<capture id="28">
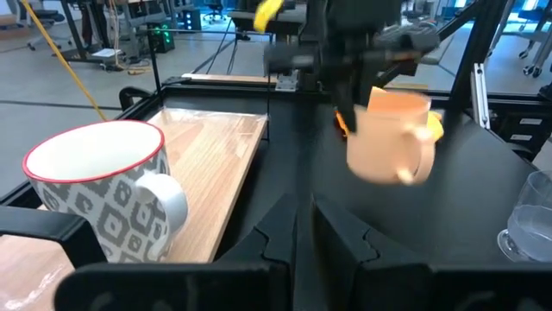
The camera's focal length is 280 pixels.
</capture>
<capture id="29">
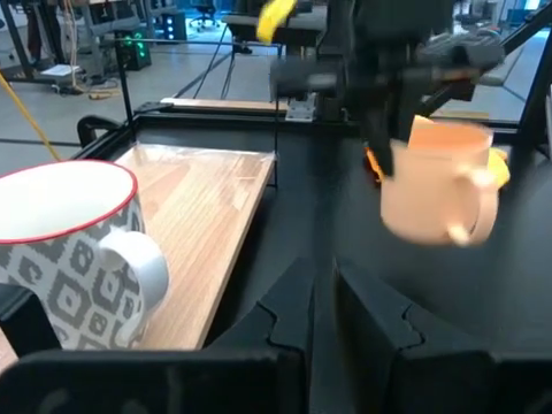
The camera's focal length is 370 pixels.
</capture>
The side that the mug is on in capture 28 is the right.
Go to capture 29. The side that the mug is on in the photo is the right.
